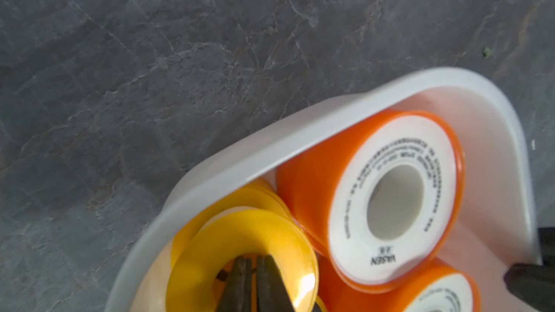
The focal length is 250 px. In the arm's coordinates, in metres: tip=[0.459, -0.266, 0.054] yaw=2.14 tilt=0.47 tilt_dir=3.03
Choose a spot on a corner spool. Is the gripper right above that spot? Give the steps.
Corner spool: pixel (199, 270)
Going straight down, the gripper lands at: (253, 266)
Offset right in the image ≈ -0.020 m
Offset up in the image ≈ 0.004 m
Image right, in the arm's axes = (cos(yaw), sin(yaw)) = (cos(2.14), sin(2.14)) = (-0.539, 0.842)
Image up, in the arm's axes = (-sin(yaw), cos(yaw)) = (-0.842, -0.539)
Move = offset right × image right + offset up × image up = -0.020 × (-0.539, 0.842) + 0.004 × (-0.842, -0.539) = (0.007, -0.019) m
Goal = tip + move = (0.459, -0.266) + (0.007, -0.019) = (0.466, -0.285) m
Length of the move = √(0.007² + (-0.019)²) = 0.02025 m
Lined up (within 0.02 m)? 0.02025 ≥ 0.02, so no
